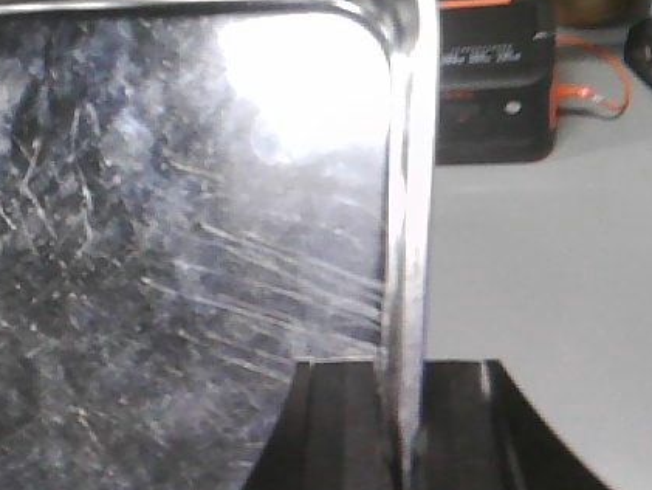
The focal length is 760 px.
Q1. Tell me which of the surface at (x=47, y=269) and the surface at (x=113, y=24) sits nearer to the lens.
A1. The surface at (x=113, y=24) is closer to the camera.

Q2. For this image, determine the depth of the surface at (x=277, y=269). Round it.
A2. Roughly 0.19 m from the viewpoint.

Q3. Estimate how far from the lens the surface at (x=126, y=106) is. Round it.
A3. It's 0.17 m away.

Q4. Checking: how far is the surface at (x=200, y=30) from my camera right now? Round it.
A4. It's 0.18 m away.

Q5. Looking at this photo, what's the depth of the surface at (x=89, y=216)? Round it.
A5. The depth is 0.18 m.

